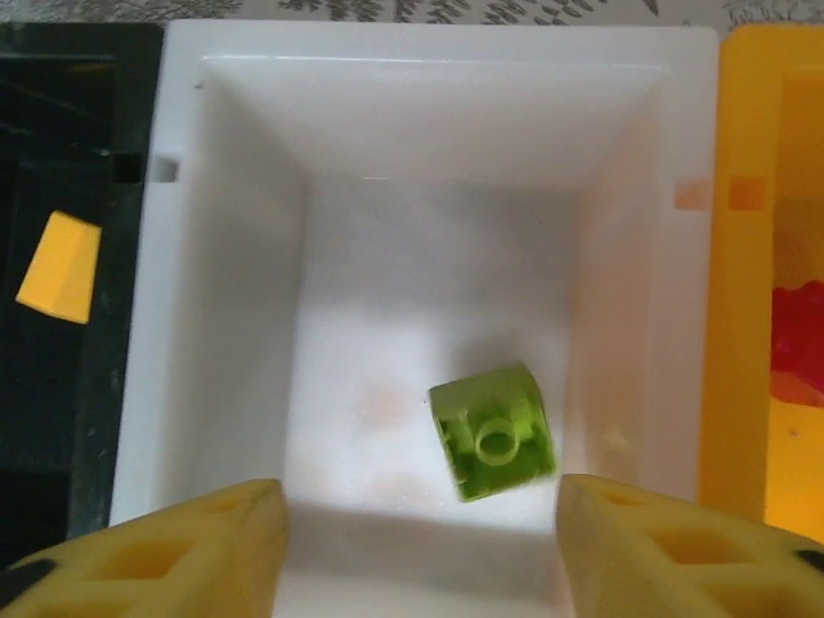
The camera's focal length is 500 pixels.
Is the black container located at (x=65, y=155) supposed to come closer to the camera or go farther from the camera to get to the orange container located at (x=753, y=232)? closer
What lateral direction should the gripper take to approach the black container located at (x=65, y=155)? left
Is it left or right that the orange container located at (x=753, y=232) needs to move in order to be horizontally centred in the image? left
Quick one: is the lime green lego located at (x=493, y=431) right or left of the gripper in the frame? right
